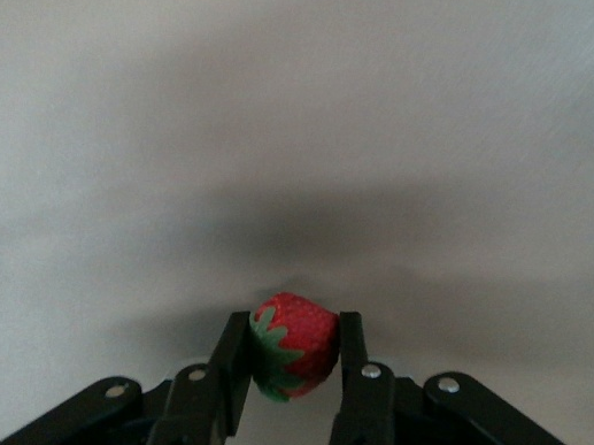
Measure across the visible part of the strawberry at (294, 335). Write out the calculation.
Real size ≈ 3.1 cm
Edges: (294, 294), (294, 398)
Apparent size = 398 - 294 = 104 px
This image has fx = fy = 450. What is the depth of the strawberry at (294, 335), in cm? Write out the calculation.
Depth = focal length * real size / apparent size = 450 * 3.1 / 104 = 13.4 cm
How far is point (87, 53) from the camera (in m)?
0.225
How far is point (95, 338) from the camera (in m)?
0.238
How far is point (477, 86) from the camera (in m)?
0.172
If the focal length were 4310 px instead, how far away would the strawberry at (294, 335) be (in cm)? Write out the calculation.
Depth = focal length * real size / apparent size = 4310 * 3.1 / 104 = 128.5 cm
